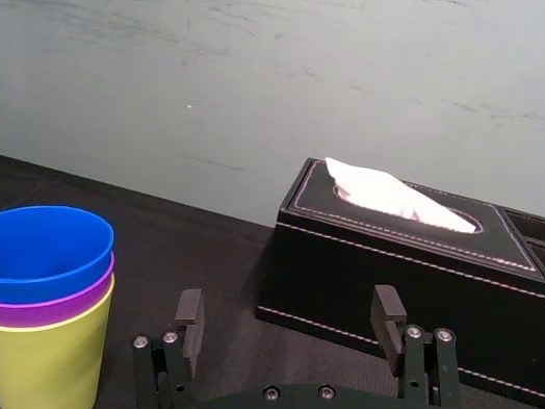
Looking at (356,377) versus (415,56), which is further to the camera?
(415,56)

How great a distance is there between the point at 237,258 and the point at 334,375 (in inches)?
5.65

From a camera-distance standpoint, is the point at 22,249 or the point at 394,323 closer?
the point at 394,323

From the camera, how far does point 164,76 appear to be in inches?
26.70

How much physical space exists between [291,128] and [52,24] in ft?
1.475

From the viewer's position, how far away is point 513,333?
0.266m

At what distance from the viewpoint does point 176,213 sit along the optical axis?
43.3cm

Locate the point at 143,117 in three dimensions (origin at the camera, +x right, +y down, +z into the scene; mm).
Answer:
(-229, -154, 716)

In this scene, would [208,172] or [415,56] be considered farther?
[208,172]

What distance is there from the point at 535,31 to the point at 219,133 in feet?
1.544

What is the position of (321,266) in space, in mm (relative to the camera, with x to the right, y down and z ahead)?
(34, 43, 281)

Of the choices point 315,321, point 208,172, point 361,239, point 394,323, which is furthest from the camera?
point 208,172

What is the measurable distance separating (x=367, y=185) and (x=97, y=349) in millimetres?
212

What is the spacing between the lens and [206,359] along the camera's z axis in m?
0.268

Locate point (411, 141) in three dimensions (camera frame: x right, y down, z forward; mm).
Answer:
(210, -96, 626)

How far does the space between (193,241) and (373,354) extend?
0.623 ft

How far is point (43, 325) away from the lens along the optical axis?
0.160m

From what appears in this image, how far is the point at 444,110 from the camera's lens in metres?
0.599

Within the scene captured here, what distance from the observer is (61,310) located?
16.2cm

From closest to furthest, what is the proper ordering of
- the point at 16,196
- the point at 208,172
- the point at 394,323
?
the point at 394,323 < the point at 16,196 < the point at 208,172

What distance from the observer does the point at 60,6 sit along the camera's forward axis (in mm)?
672

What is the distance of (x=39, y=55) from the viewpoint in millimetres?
716

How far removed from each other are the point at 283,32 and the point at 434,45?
0.704ft
